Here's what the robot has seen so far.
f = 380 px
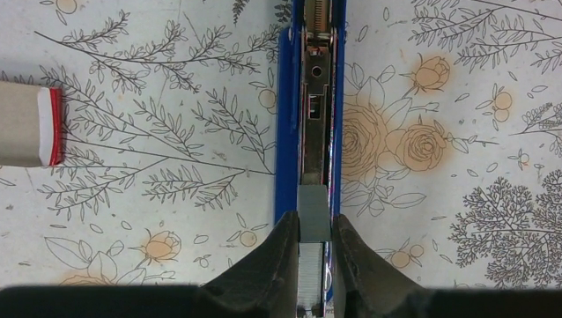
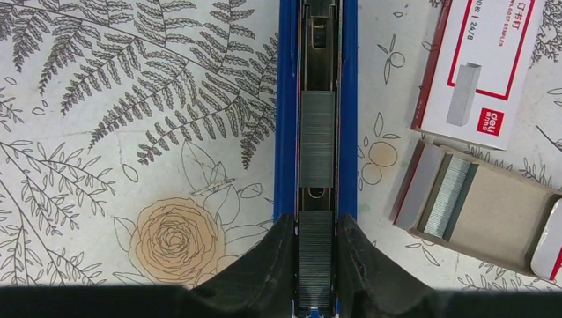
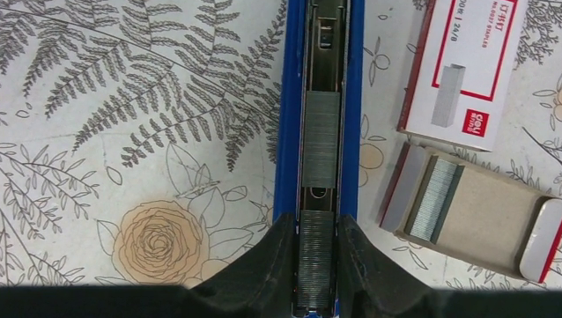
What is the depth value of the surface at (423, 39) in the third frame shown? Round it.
16cm.
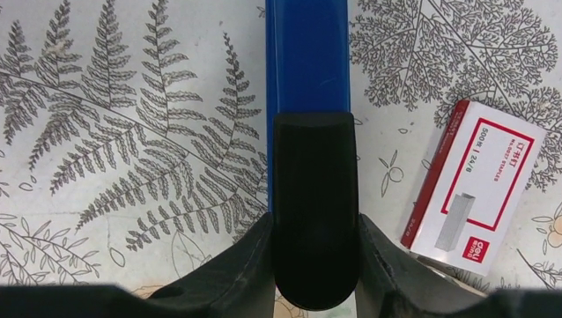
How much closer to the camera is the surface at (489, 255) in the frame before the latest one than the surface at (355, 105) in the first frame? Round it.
4cm.
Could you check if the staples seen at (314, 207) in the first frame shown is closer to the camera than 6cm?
No.
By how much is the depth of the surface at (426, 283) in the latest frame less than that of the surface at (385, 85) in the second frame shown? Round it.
9cm.
